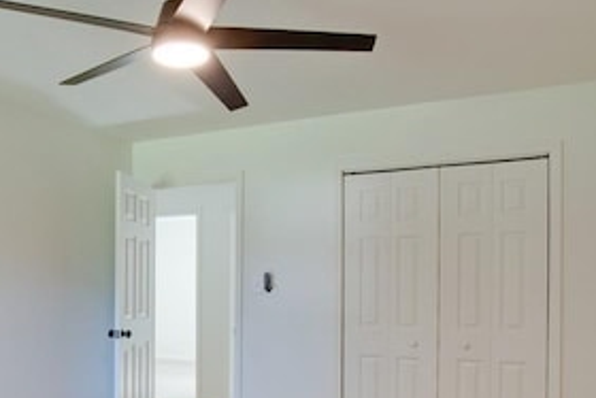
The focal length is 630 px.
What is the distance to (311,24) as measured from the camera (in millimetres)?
2901

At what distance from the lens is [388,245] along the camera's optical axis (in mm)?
4231

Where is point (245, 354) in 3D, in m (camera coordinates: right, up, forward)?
(-0.37, -1.10, 4.37)

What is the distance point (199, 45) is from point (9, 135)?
7.02 feet

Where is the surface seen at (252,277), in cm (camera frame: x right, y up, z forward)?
(-33, -56, 445)

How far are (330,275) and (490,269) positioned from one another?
94 centimetres

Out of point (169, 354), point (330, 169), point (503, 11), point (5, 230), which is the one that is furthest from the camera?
point (169, 354)

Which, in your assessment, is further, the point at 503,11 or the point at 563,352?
the point at 563,352

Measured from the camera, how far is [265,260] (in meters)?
4.44

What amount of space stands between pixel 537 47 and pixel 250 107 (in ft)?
5.16

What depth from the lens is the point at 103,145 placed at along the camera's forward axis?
4.60 meters

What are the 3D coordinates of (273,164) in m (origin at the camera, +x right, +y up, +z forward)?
(-0.20, 0.22, 4.51)

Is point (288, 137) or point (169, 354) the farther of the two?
point (169, 354)

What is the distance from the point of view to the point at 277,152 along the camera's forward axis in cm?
451

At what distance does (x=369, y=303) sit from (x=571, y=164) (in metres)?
1.35

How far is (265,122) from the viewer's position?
4.48 meters

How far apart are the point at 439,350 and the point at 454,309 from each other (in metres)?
0.26

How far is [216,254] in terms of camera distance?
21.3 ft

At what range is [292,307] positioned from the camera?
4.33 metres

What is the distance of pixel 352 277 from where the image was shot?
4259mm

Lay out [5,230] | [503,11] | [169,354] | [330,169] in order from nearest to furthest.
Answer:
1. [503,11]
2. [5,230]
3. [330,169]
4. [169,354]

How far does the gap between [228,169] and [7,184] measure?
5.25ft

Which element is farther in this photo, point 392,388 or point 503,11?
point 392,388
